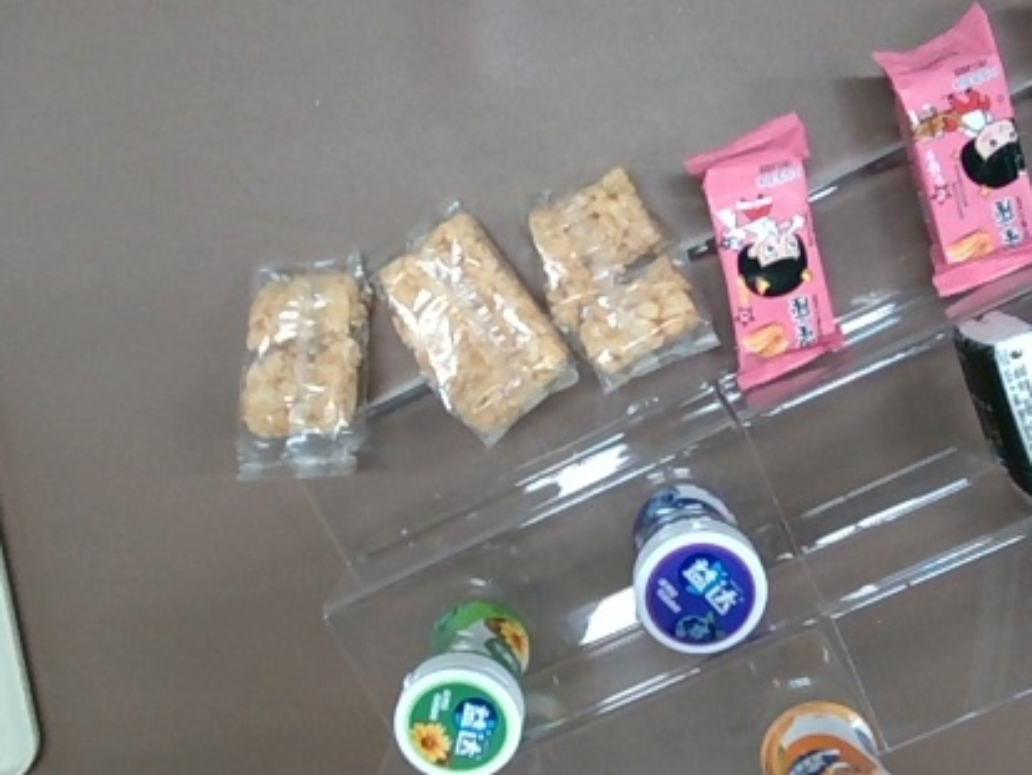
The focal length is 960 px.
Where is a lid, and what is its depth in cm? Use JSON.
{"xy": [459, 708], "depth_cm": 41.0}
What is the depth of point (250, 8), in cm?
50.7
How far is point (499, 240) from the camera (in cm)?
53.1
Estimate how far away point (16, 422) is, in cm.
56.0
